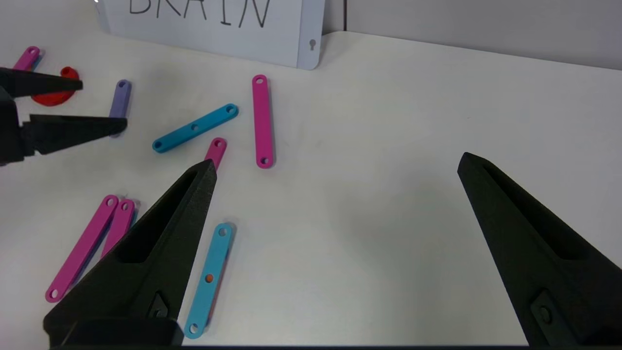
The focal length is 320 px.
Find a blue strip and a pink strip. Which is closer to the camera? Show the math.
Blue strip: pixel (225, 113), depth ≈ 40.3 cm
Pink strip: pixel (83, 248), depth ≈ 36.0 cm
Depths: 36.0 < 40.3
Closer to the camera: pink strip
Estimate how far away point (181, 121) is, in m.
0.417
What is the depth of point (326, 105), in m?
0.403
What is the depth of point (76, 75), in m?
0.455
